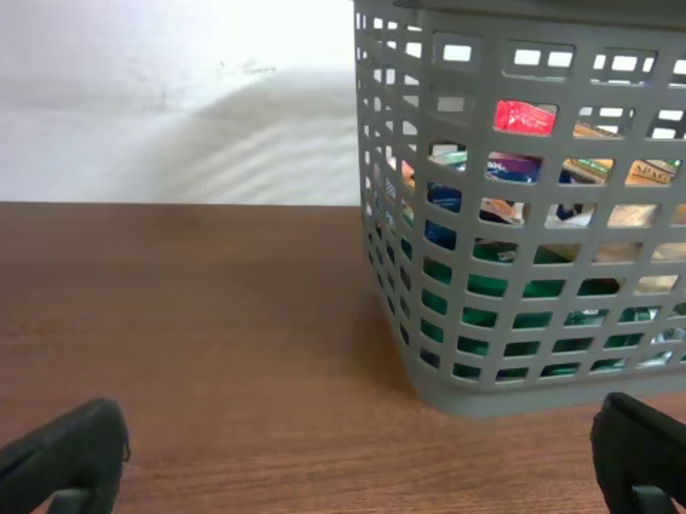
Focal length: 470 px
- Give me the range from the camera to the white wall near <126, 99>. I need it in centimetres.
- The camera is 55.5 centimetres from the white wall near <126, 99>.
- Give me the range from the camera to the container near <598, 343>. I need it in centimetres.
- The camera is 28.0 centimetres from the container near <598, 343>.
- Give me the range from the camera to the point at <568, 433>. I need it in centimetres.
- The camera is 31.1 centimetres from the point at <568, 433>.
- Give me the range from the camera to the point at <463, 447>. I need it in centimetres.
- The camera is 30.0 centimetres from the point at <463, 447>.
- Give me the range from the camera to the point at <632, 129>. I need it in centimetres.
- The camera is 19.5 centimetres from the point at <632, 129>.
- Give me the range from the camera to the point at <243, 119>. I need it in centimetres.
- The camera is 57.4 centimetres from the point at <243, 119>.
